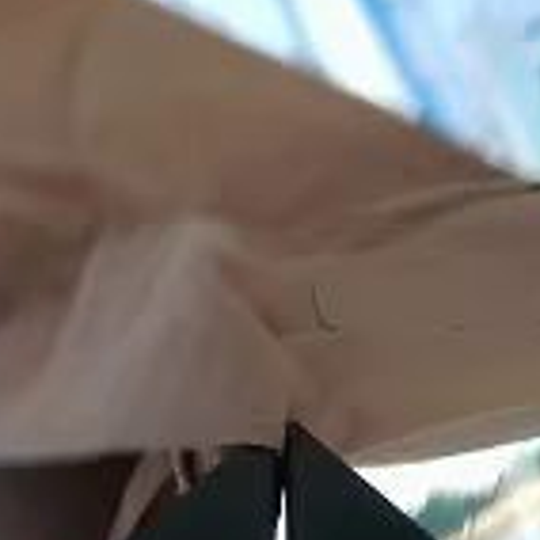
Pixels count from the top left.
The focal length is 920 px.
The z-distance from the camera to pixel 431,89 is 22 inches.
Measured from the camera, pixel 393,28 is 22 inches away.
Pixel 465,77 appears at a camera distance of 23 inches.
The camera sees pixel 351,51 at a depth of 22 inches.
In the real scene, pixel 393,28 and pixel 469,5 are separated by 3 inches, point to point.
